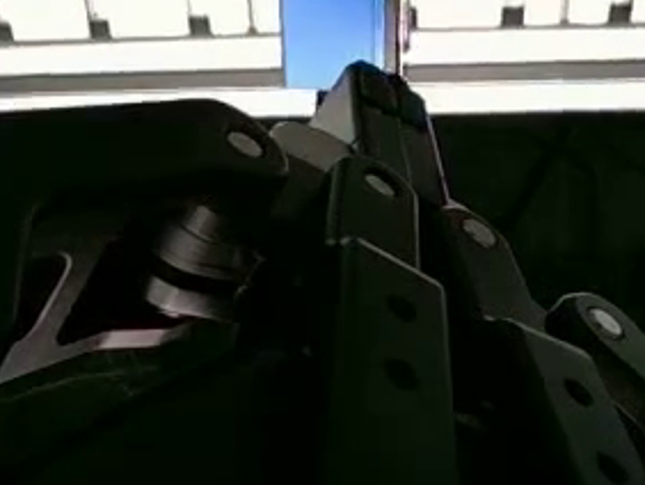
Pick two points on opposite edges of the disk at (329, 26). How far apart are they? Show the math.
Physical size ≈ 2.0 cm
Opposite edges: (282, 26), (385, 26)
Size in pixels = 385 − 282 = 103 px
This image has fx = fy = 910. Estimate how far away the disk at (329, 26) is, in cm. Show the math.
Depth = focal length × physical size / size in pixels = 910 × 2.0 / 103 = 17.7 cm
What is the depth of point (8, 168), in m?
0.090
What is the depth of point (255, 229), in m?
0.114
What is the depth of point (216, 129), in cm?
11.4
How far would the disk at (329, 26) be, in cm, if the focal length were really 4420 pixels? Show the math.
Depth = focal length × physical size / size in pixels = 4420 × 2.0 / 103 = 85.8 cm
